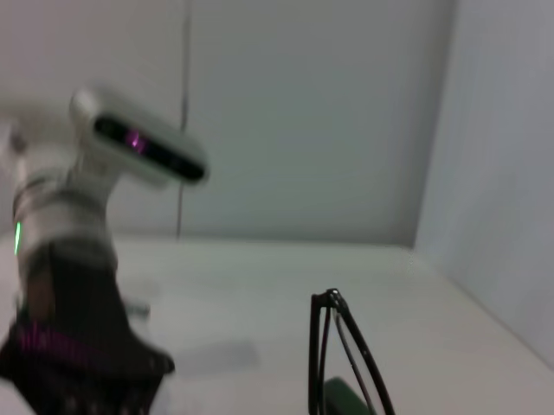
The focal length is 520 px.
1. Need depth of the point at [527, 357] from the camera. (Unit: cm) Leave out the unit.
59.3
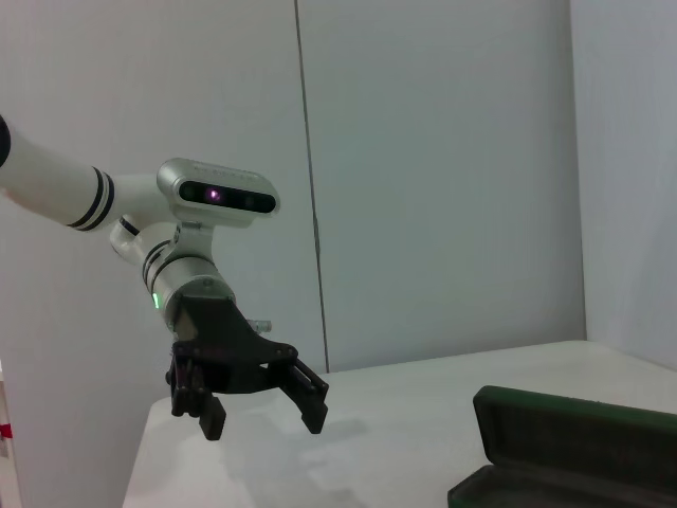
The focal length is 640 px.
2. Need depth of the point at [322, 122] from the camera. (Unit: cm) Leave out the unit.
81.0
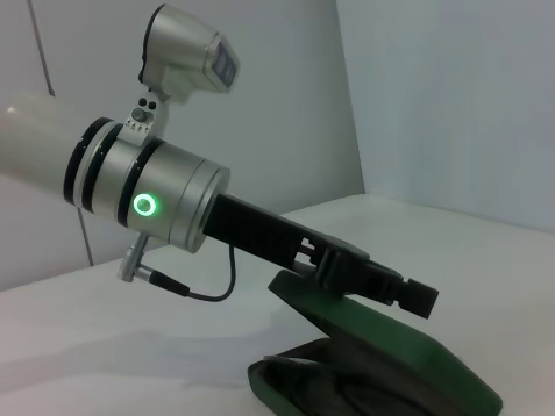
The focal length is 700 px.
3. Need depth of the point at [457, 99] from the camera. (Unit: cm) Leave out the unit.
74.6
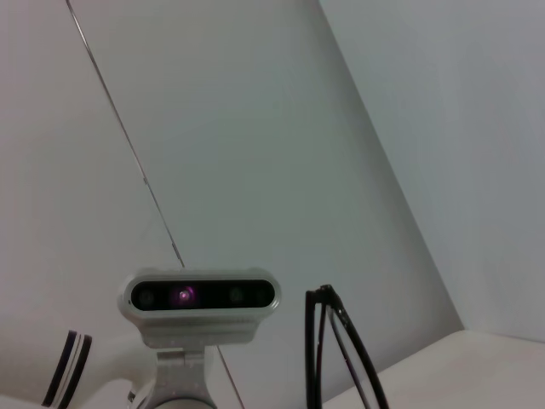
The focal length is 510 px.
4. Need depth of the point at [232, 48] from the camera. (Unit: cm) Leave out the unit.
79.2
